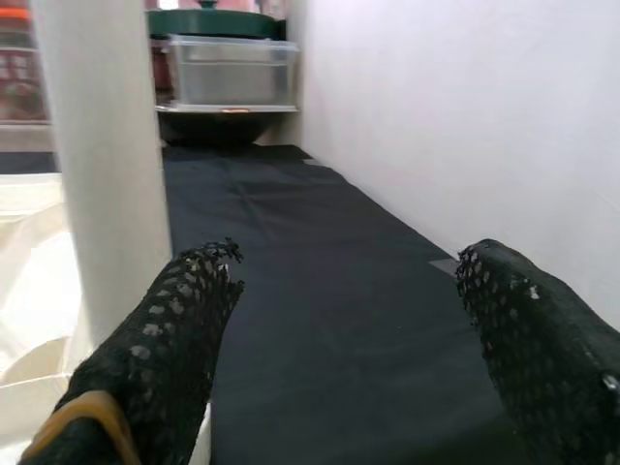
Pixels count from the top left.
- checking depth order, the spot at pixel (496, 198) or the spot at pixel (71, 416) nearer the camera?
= spot at pixel (71, 416)
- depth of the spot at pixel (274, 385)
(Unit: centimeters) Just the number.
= 27.6
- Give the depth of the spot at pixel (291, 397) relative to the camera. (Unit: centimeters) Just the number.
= 26.7
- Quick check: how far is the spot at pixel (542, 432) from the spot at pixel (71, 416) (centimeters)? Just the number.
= 7.5
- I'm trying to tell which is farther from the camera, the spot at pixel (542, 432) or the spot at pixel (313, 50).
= spot at pixel (313, 50)
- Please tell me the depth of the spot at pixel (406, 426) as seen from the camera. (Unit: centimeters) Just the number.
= 25.2
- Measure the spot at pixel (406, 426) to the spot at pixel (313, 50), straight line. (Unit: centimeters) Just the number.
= 80.8
